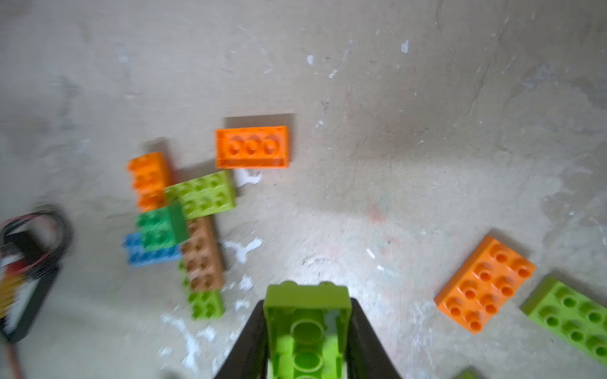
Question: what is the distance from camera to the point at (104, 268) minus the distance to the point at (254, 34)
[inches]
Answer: 3.0 inches

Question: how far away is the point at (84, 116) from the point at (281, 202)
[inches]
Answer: 9.6 inches

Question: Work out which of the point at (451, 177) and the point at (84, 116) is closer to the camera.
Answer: the point at (451, 177)

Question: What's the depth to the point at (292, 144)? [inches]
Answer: 7.6 inches

